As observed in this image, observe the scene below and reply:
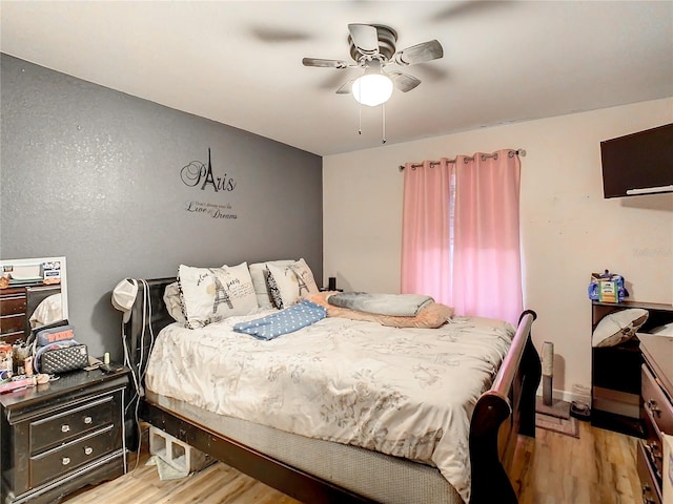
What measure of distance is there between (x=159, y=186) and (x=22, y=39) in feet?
3.60

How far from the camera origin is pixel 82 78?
90.4 inches

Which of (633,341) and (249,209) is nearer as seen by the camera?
(633,341)

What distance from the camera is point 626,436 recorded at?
2.56 m

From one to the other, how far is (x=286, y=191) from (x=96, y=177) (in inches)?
72.8

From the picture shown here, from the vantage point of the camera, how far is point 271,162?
12.1 ft

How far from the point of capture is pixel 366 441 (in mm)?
1487

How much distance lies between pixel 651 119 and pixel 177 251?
3.76m

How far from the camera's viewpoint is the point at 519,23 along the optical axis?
68.9 inches

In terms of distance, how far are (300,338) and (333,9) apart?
1763mm

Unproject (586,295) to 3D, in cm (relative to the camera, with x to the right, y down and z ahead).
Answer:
(205, 36, 296)

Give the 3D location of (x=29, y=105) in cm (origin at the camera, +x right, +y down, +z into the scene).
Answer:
(-177, -85, 209)

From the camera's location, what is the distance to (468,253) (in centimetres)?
339

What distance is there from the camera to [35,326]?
82.7 inches

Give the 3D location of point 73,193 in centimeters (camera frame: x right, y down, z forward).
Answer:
(-165, -37, 227)

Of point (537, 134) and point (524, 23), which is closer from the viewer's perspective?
point (524, 23)

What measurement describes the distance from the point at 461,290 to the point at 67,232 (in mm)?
3128

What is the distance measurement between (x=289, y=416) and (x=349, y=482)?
384mm

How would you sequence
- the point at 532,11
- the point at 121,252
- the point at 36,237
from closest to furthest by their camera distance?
the point at 532,11
the point at 36,237
the point at 121,252

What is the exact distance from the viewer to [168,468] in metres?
2.21

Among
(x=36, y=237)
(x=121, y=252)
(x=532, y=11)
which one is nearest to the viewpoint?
(x=532, y=11)

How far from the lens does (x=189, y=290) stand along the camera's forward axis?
248 cm

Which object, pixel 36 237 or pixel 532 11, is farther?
pixel 36 237
